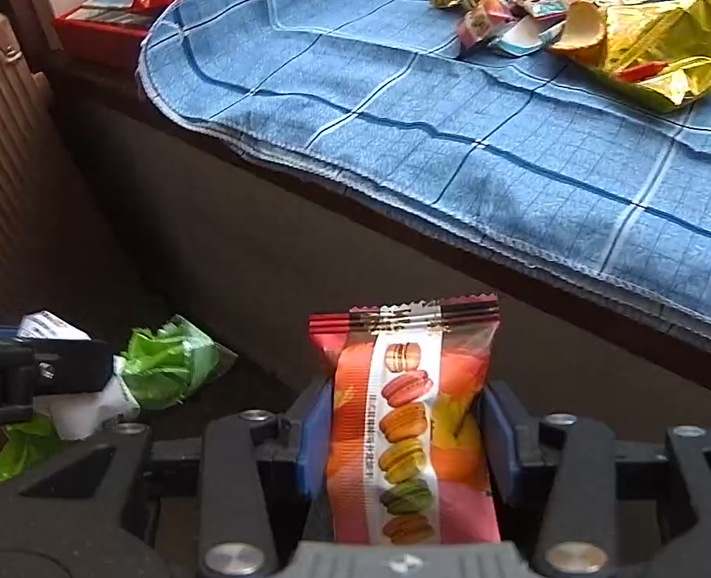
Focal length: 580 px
Query: Report the depth difference of the spot at pixel (197, 359) with respect to the spot at pixel (432, 486).
Result: 12.1cm
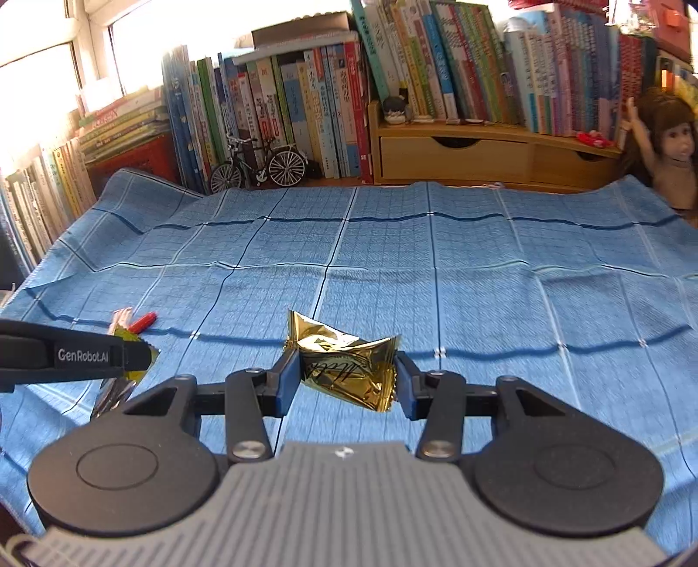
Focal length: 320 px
Query: Report the depth difference of the spot at pixel (333, 123) with respect to the spot at pixel (115, 283).
Result: 13.5cm
